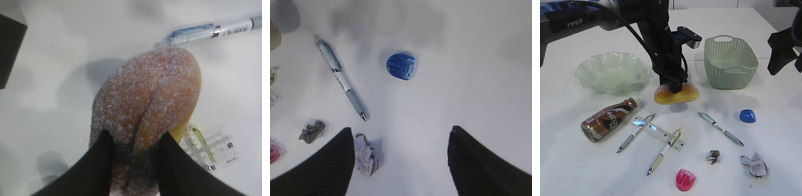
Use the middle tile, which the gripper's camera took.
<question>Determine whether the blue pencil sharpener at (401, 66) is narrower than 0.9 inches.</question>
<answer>No.</answer>
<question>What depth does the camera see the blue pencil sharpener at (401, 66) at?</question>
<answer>29.7 centimeters.</answer>
